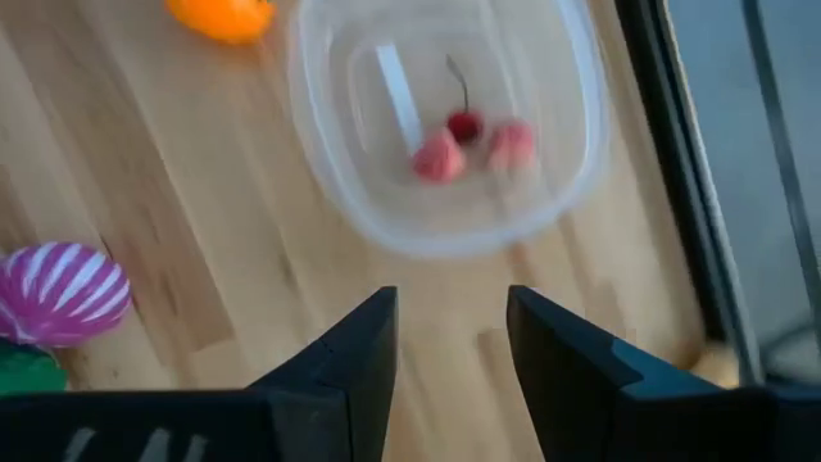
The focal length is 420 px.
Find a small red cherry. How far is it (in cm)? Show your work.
Position in the image: (440, 161)
Endpoints: (419, 174), (458, 146)
Apparent size = √((458 - 419)² + (174 - 146)²) = 48 px
Real size ≈ 3.1 cm
Depth = focal length × real size / apparent size = 420 × 3.1 / 48 = 27.1 cm
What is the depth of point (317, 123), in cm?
25.2
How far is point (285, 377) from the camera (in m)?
0.06
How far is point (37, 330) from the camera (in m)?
0.19
